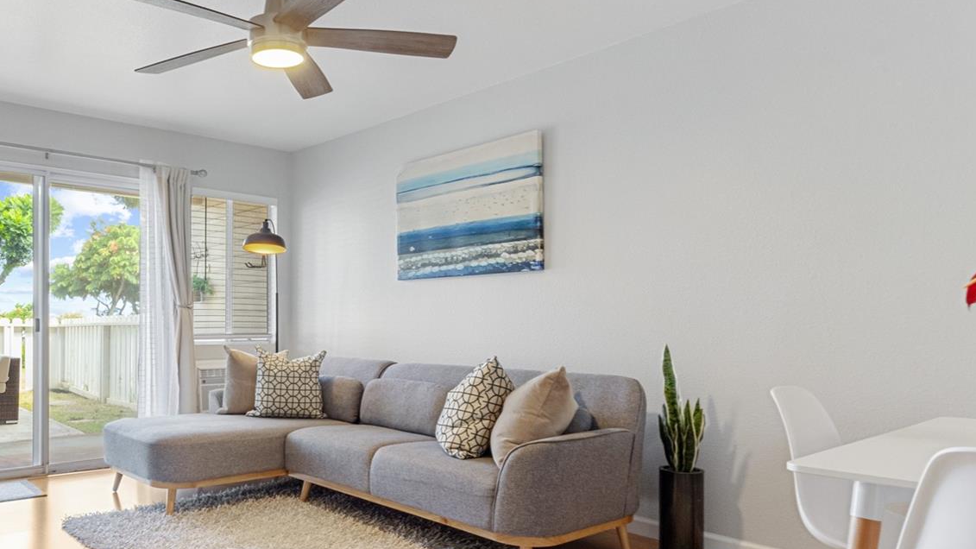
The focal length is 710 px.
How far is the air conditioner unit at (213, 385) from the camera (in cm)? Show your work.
Opposite edges: (211, 364), (209, 412)
Physical span ≈ 38.9 cm
Span in pixels = √((211 − 209)² + (412 − 364)²) = 48 px
Distance from the camera = focal length × physical span ÷ span in pixels = 710 × 38.9 ÷ 48 = 575.4 cm
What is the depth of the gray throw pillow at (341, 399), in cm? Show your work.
Opposite edges: (342, 376), (342, 421)
Physical span ≈ 28.6 cm
Span in pixels = 421 − 376 = 45 px
Distance from the camera = focal length × physical span ÷ span in pixels = 710 × 28.6 ÷ 45 = 451.2 cm
